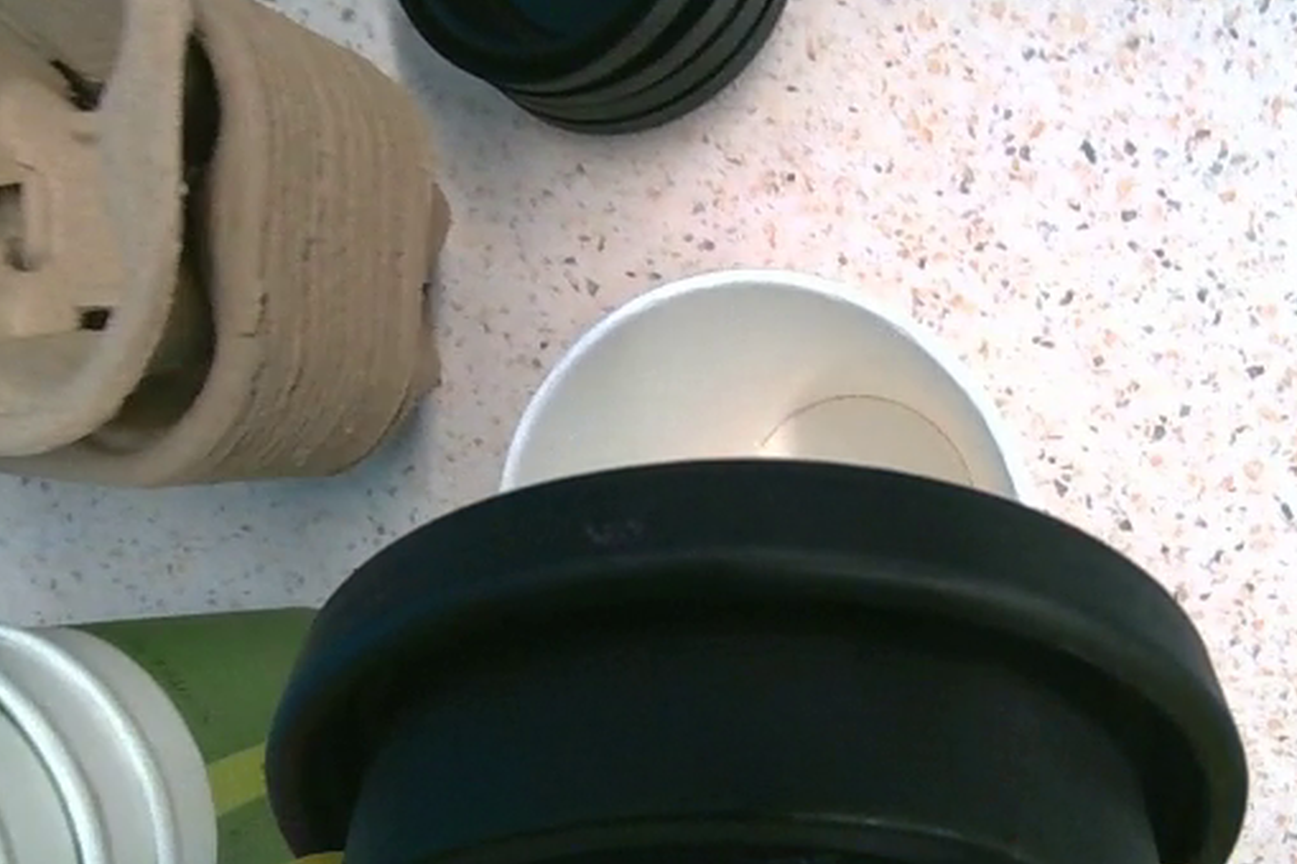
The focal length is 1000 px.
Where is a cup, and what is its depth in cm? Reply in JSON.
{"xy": [730, 365], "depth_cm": 18.1}
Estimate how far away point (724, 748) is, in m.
0.064
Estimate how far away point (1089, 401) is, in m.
0.239
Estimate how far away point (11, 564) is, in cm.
34.3
